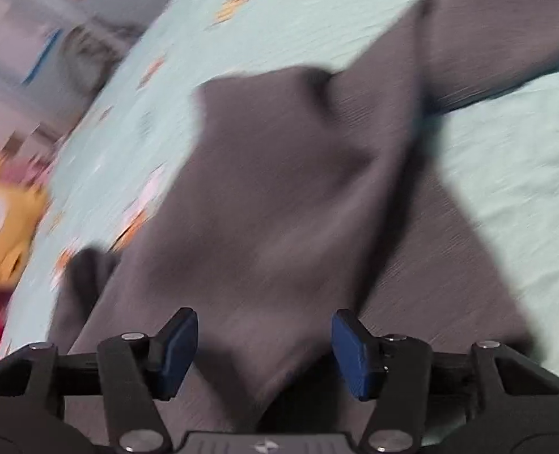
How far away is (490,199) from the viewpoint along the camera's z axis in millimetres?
173

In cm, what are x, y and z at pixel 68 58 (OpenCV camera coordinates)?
(-123.8, -98.6, 213.0)

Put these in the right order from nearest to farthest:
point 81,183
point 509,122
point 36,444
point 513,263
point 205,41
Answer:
point 36,444, point 513,263, point 509,122, point 205,41, point 81,183

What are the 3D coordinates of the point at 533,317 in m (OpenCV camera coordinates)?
(0.096, 0.035, 0.137)

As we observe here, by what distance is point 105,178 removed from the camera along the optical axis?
2.480 ft

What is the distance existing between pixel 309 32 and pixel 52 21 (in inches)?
89.12

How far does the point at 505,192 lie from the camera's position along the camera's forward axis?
0.557ft

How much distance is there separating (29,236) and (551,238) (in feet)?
4.666

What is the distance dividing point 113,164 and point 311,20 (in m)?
0.502

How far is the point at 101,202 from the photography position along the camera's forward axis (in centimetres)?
70.6

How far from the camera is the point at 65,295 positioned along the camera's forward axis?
15.64 inches

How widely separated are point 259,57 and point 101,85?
2.208 m

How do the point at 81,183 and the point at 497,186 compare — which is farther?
the point at 81,183

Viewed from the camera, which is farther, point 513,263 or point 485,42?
point 485,42

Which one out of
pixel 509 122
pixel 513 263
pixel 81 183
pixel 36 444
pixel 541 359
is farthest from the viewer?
pixel 81 183

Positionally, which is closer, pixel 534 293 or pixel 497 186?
pixel 534 293

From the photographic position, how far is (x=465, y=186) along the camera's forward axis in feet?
0.603

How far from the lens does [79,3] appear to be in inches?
76.28

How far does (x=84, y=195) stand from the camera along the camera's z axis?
0.843 metres

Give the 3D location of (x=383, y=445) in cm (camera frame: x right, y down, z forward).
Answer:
(1.6, 3.4, 5.8)

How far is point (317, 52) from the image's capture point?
0.362 meters

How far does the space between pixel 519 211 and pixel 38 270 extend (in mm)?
1030

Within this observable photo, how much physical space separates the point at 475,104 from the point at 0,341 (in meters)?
1.264
